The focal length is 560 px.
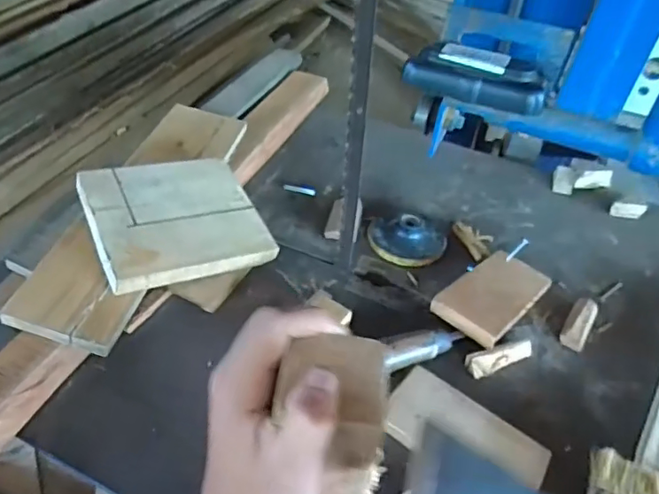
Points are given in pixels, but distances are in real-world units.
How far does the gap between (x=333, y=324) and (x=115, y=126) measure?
61.88 inches

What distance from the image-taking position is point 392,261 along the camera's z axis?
66.1cm

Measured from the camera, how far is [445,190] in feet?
2.518

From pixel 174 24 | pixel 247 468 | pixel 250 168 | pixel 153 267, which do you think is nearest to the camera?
pixel 247 468

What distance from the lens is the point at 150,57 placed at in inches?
71.01

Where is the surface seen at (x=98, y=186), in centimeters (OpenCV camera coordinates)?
(-24.1, -6.3, 57.1)

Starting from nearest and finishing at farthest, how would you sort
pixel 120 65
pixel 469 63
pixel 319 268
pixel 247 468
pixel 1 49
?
pixel 247 468
pixel 469 63
pixel 319 268
pixel 1 49
pixel 120 65

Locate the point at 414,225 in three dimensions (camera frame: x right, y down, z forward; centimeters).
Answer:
(10.0, -2.6, 67.1)

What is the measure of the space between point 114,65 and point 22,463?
115.7cm

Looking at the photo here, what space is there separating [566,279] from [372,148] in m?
0.305

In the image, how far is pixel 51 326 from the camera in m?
0.496

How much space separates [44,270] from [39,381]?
10.9cm

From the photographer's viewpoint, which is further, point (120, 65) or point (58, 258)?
point (120, 65)

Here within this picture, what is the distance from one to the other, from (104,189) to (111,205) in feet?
0.078

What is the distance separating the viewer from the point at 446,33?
0.467 meters

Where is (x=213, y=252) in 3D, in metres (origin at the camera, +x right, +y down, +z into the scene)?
(-0.121, 0.006, 0.580)

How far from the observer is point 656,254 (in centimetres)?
71.6

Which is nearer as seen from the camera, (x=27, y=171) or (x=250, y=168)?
(x=250, y=168)

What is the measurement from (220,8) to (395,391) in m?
1.906

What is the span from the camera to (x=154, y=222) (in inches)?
22.50

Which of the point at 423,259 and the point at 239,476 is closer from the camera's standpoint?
the point at 239,476

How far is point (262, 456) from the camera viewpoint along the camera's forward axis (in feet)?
0.767

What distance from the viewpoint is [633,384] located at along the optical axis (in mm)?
568
